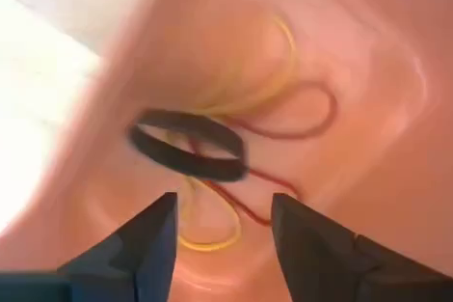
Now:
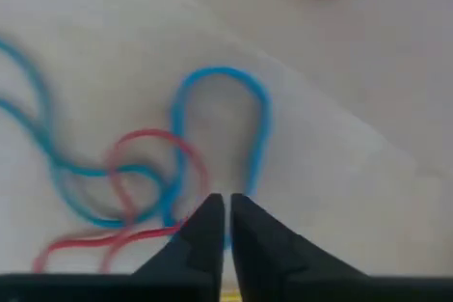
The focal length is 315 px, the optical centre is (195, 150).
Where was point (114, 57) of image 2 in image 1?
out of view
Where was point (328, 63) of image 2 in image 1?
out of view
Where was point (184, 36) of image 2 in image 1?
out of view
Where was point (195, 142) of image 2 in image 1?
out of view
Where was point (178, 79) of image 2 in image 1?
out of view
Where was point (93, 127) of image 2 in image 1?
out of view
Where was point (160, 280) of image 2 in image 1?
on the gripper
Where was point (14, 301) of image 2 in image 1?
on the gripper
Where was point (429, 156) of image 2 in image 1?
out of view
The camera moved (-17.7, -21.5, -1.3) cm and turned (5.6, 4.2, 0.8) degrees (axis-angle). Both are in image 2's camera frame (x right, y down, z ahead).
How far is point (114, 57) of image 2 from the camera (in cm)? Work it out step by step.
In image 1: out of view, so can't triangulate
Depth by eye ≈ 10.6 cm
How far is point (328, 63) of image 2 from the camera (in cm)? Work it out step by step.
In image 1: out of view, so can't triangulate
Depth by eye ≈ 10.5 cm
